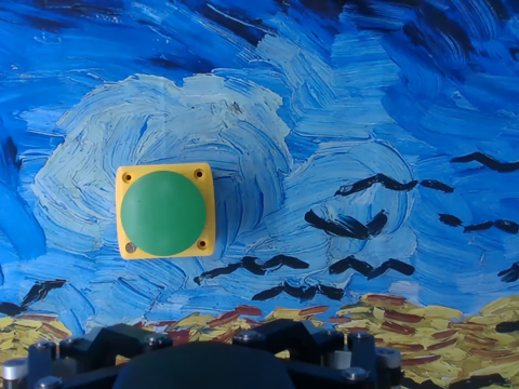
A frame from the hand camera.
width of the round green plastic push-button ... 0.058m.
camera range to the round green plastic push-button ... 0.338m.
